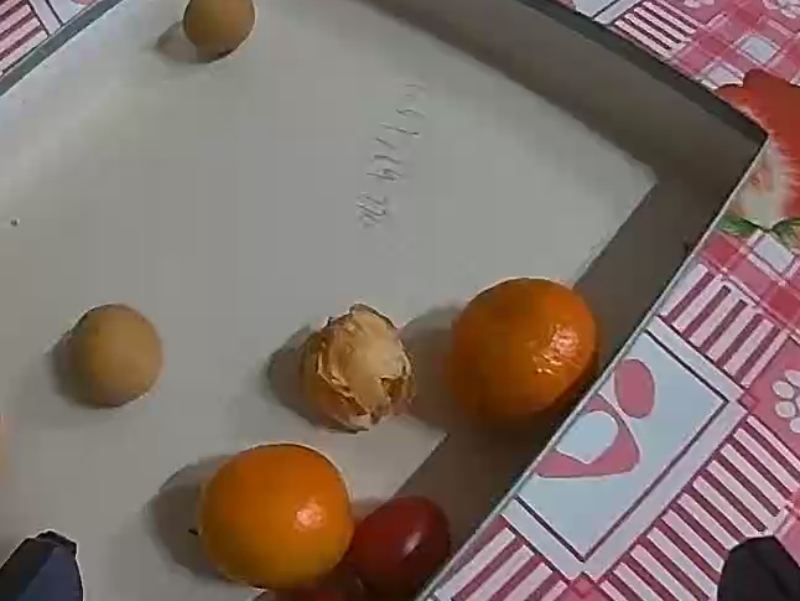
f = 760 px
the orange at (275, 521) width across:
35 mm
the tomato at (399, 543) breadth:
25 mm
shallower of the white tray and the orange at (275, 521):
the orange
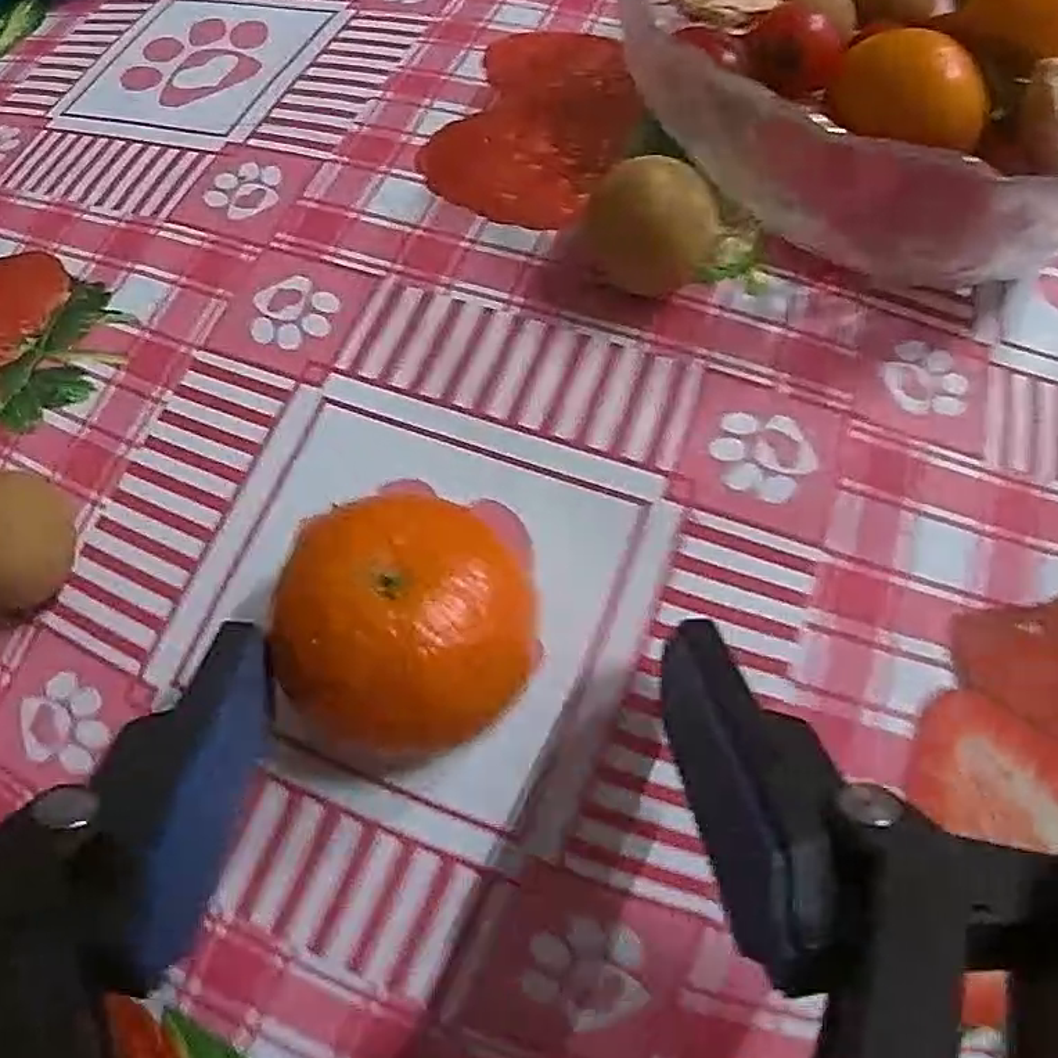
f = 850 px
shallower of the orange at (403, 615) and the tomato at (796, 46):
the orange
